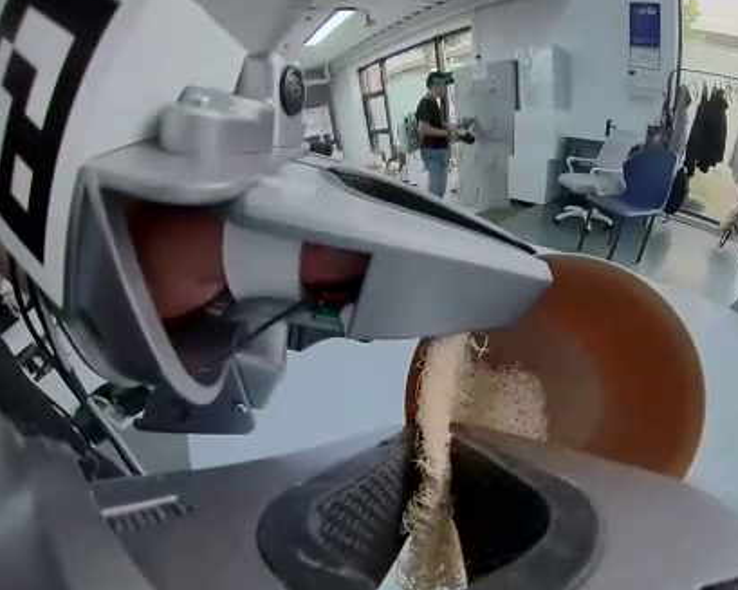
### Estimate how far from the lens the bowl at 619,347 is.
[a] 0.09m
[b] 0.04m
[a] 0.09m

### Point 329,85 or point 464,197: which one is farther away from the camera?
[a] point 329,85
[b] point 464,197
[a] point 329,85

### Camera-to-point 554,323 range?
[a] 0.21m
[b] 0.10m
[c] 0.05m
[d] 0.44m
[b] 0.10m

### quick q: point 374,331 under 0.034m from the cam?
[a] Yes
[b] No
[b] No

